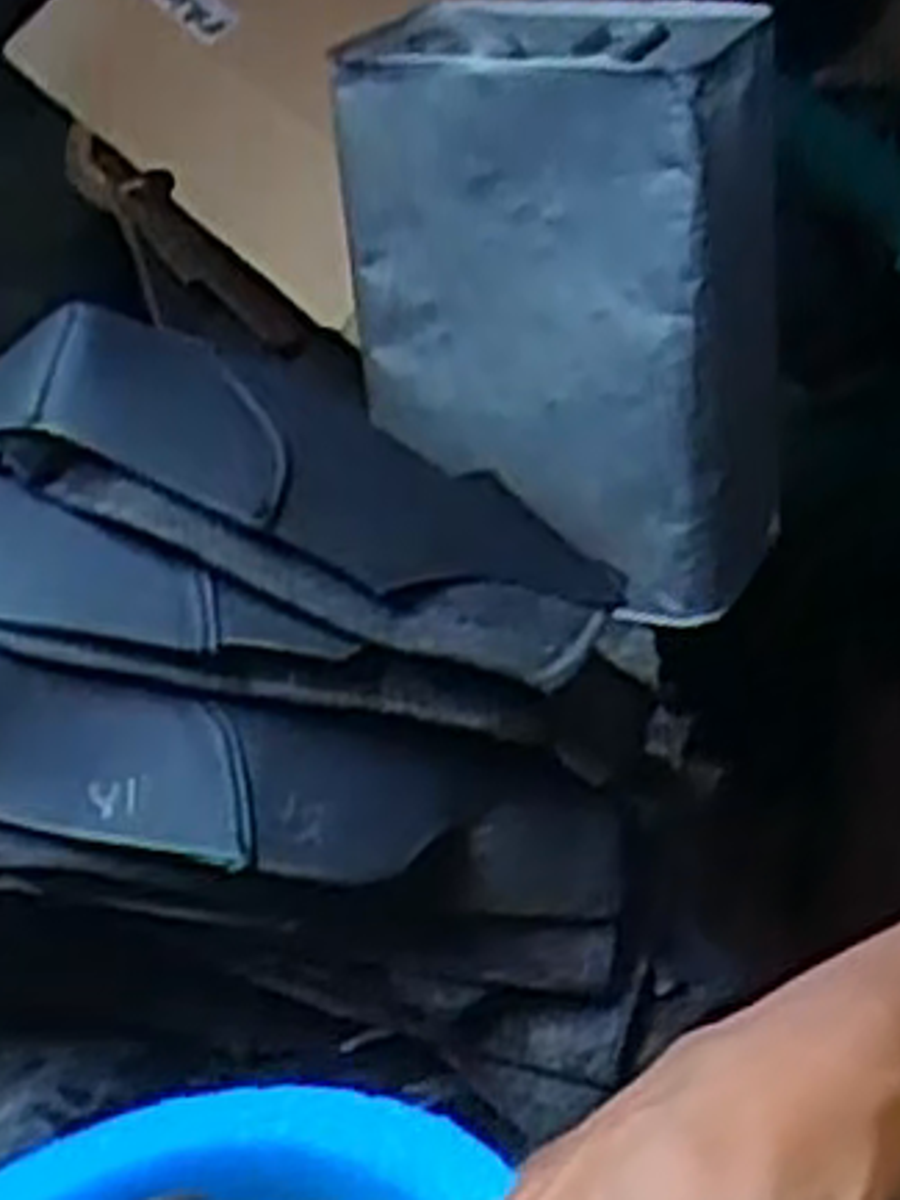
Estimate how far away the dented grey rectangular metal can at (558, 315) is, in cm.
77.1
